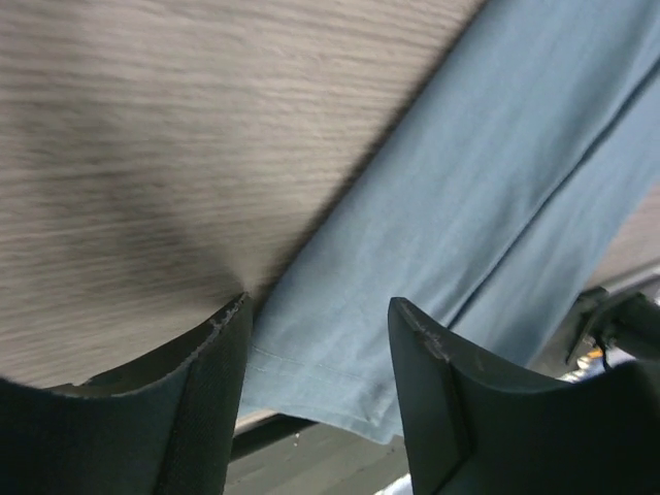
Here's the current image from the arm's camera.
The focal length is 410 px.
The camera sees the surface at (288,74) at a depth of 12.0 cm.
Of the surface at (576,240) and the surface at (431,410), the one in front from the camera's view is the surface at (431,410).
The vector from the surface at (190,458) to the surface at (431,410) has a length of 5.0 cm.
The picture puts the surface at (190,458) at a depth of 7.7 cm.
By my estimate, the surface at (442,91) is 15.8 cm from the camera.
